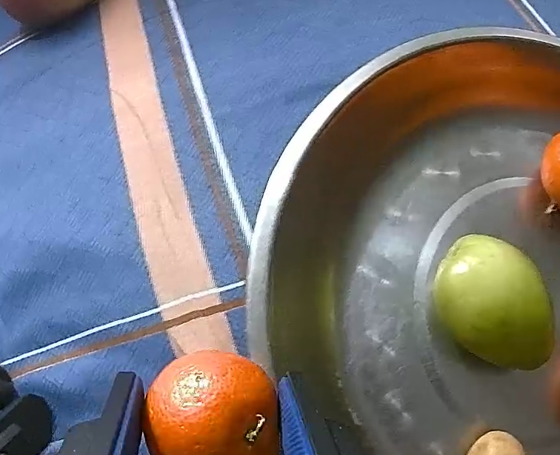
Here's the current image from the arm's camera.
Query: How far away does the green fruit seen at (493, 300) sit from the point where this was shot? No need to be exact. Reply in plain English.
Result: The camera is 14 cm from the green fruit seen at (493, 300).
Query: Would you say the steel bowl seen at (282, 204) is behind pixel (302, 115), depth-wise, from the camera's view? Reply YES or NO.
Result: NO
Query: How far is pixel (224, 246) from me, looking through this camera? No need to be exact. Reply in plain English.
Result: Approximately 19 cm.
